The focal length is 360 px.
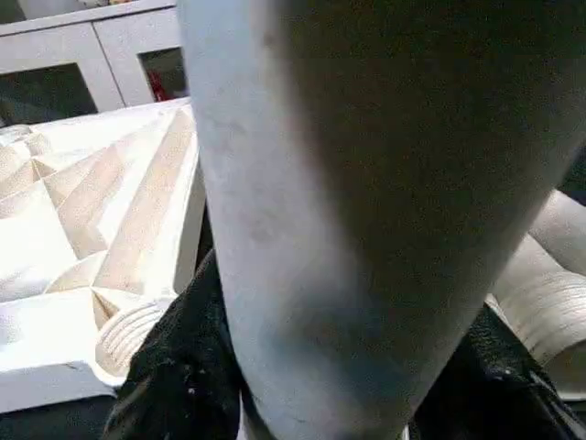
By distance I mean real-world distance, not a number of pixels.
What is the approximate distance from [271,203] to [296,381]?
0.124 feet

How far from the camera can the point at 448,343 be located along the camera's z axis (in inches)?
2.49

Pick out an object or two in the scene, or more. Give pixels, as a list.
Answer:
- threaded round socket (128, 334)

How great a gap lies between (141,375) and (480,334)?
2.49 inches

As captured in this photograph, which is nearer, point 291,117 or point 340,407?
point 291,117

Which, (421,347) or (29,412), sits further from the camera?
(29,412)

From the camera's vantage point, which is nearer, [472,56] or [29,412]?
[472,56]

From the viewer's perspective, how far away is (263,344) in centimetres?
6.6

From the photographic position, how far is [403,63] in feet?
0.121

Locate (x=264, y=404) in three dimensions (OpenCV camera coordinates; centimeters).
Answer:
(-0.5, 4.0, 7.8)

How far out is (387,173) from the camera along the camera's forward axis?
0.137 feet

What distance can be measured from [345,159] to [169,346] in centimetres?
4.8

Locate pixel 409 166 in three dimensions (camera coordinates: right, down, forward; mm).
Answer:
(14, -6, 41)

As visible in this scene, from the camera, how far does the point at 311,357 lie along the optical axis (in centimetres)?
6.2

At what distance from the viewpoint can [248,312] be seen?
63mm

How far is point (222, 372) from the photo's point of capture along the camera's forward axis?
0.071 metres

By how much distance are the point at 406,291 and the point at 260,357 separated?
3.2cm

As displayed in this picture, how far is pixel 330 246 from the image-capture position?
0.158 feet
